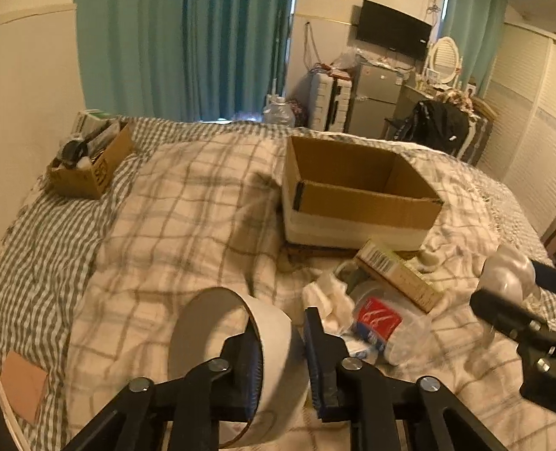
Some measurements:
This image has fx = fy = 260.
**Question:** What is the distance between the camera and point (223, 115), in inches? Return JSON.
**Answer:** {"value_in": 93.0}

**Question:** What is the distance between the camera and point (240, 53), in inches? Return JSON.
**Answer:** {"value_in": 77.6}

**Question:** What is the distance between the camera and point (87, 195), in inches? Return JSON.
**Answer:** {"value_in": 19.0}

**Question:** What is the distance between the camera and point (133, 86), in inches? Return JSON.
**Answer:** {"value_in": 43.8}

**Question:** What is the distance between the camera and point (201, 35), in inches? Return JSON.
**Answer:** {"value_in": 70.0}

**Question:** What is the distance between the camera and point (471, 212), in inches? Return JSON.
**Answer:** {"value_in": 19.2}

